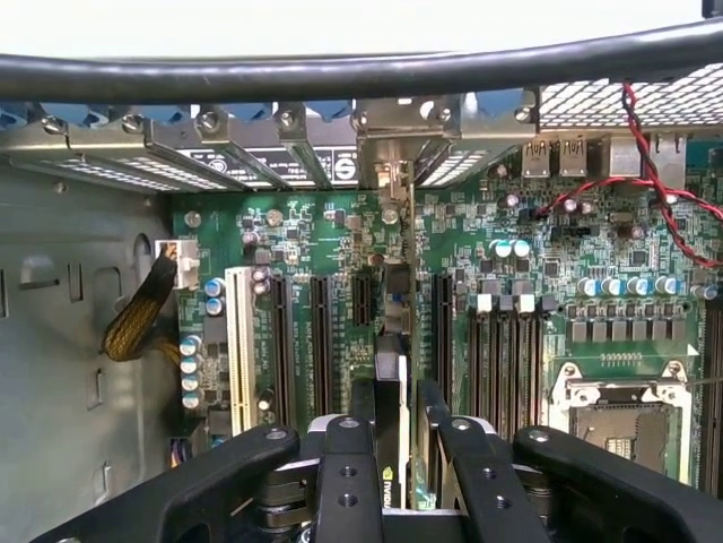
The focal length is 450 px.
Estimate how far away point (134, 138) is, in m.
0.115
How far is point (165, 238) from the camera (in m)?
0.233
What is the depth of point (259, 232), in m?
0.227
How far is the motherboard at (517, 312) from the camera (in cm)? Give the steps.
Physical size ≈ 26.2 cm
Edges: (200, 285), (705, 329)
Size in the image = √((705 - 200)² + (329 - 285)²) = 507 px
Depth = focal length × physical size / size in the image = 450 × 26.2 / 507 = 23.3 cm
